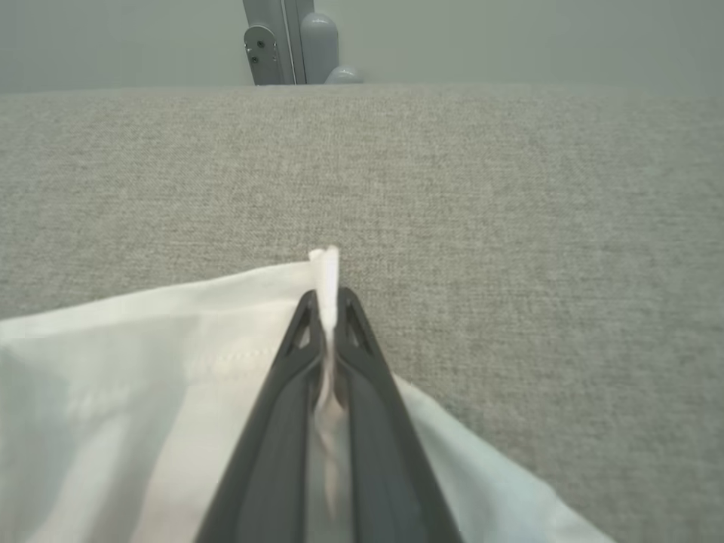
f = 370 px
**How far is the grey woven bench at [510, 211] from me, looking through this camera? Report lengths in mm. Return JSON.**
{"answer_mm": 112}

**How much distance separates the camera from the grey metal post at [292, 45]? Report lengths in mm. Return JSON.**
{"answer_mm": 356}

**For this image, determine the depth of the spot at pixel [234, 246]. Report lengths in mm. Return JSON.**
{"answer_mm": 105}

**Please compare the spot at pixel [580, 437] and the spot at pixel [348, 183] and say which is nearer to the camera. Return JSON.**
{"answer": "spot at pixel [580, 437]"}

